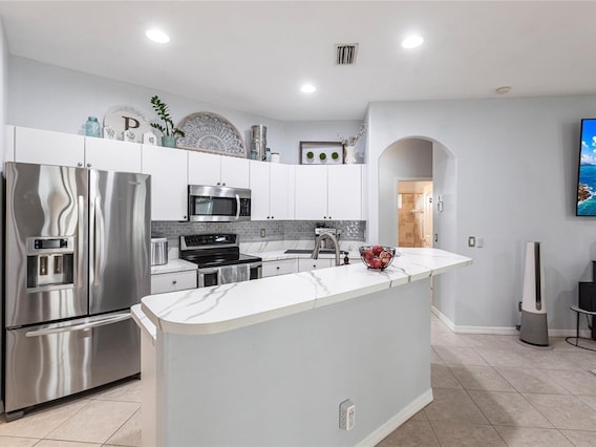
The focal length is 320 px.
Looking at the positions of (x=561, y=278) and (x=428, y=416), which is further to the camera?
(x=561, y=278)

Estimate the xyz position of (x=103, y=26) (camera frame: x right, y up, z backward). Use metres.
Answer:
(-1.45, 1.47, -2.40)

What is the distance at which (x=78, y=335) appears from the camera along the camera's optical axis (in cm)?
242

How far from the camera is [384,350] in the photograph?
6.39 feet

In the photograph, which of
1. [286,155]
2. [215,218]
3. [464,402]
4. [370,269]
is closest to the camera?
[370,269]

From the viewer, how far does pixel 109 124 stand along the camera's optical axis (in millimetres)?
3290

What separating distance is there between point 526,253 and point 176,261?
12.9ft

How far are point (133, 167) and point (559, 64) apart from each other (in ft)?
13.5

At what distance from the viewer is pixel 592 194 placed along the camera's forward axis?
3.54 m

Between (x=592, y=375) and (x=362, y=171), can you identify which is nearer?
(x=592, y=375)

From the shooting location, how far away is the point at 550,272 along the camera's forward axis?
3.69m

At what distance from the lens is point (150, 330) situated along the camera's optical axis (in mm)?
1391

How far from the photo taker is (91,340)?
8.15 ft

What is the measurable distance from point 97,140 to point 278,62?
69.4 inches

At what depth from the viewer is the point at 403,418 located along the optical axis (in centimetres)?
212

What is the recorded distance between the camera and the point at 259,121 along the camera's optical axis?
4455 millimetres

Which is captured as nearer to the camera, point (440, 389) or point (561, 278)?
point (440, 389)

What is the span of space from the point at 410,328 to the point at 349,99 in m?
2.75

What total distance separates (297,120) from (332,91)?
3.83 feet

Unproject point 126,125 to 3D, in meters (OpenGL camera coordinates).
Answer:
(-1.82, 1.04, -3.39)

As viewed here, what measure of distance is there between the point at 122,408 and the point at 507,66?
14.3ft

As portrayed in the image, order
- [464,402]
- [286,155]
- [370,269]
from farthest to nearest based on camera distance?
[286,155]
[464,402]
[370,269]

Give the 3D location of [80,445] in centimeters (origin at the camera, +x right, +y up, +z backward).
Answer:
(-134, -136, -197)
